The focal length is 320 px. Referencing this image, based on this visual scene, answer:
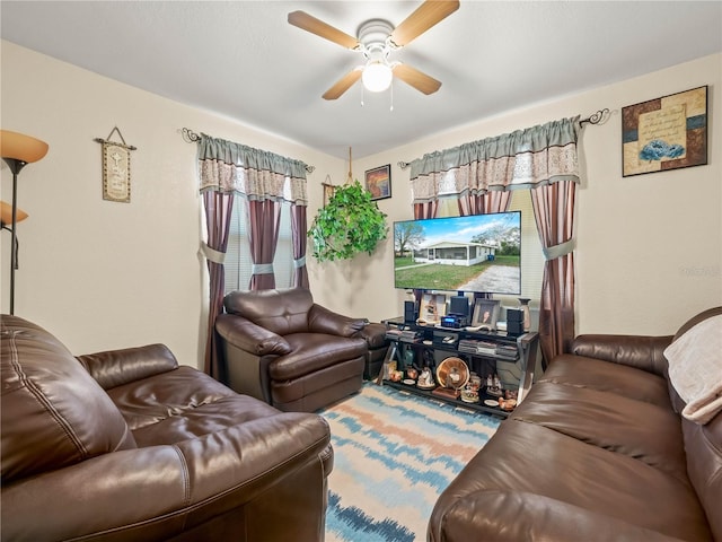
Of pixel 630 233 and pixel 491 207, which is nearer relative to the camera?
pixel 630 233

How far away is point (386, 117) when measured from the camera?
290 cm

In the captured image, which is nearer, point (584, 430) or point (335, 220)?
point (584, 430)

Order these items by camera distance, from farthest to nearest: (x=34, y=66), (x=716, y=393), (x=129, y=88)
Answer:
(x=129, y=88)
(x=34, y=66)
(x=716, y=393)

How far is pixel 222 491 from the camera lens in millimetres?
759

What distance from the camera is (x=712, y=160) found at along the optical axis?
6.75 ft

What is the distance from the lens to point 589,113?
248 centimetres

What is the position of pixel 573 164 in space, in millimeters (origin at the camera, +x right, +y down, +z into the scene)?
(1658, -831, 2486)

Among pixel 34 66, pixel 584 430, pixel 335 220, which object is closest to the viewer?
pixel 584 430

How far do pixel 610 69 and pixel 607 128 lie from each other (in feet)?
1.32

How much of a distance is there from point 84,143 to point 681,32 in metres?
3.80

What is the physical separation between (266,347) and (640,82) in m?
3.26

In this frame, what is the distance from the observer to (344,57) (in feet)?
6.68

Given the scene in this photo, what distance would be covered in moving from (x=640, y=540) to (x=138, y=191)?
3.12 m

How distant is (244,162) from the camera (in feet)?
9.96

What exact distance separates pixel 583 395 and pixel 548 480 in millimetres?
778

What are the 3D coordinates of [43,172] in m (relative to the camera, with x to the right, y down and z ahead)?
(-2.03, -0.63, 2.04)

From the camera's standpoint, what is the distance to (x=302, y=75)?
7.32 ft

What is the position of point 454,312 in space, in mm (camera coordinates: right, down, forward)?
(849, 376, 2910)

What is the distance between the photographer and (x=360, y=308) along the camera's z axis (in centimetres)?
404

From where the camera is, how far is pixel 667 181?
7.24 feet

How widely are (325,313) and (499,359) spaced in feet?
5.33

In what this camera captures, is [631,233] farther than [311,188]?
No
